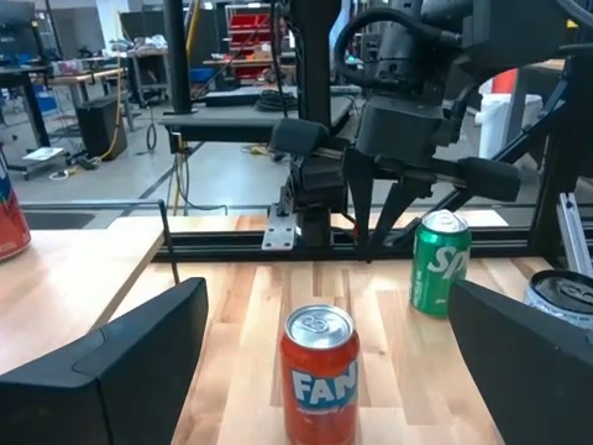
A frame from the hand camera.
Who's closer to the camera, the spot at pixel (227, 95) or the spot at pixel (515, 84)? the spot at pixel (227, 95)
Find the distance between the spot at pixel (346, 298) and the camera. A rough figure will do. ~55cm
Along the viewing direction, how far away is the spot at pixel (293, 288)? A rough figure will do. ~58cm
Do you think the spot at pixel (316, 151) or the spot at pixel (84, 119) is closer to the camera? the spot at pixel (316, 151)
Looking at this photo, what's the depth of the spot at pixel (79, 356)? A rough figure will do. ~6cm
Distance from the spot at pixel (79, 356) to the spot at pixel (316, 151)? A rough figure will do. ~28cm
